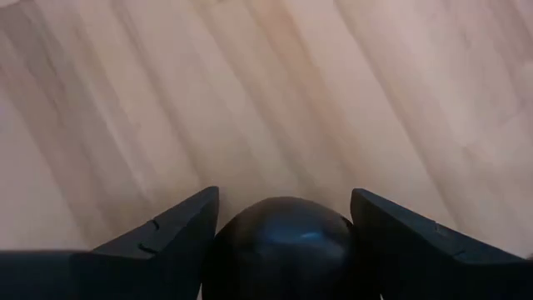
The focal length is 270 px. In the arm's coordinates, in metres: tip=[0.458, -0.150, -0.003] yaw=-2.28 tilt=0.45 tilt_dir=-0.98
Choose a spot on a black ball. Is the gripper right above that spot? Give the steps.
Black ball: pixel (283, 242)
Going straight down, the gripper lands at: (290, 197)
Offset right in the picture ≈ -0.009 m
Offset up in the picture ≈ -0.009 m
Picture right, in the arm's axes = (cos(yaw), sin(yaw)) = (cos(-2.28), sin(-2.28)) = (-0.651, -0.759)
Picture up, in the arm's axes = (-sin(yaw), cos(yaw)) = (0.759, -0.651)
Move = offset right · picture right + offset up · picture up = -0.009 · (-0.651, -0.759) + (-0.009) · (0.759, -0.651) = (-0.001, 0.013) m
Target = tip + move = (0.458, -0.150) + (-0.001, 0.013) = (0.457, -0.137) m
Distance to move = √((-0.001)² + 0.013²) = 0.013 m
Lined up (within 0.02 m)? 0.013 < 0.02, so yes
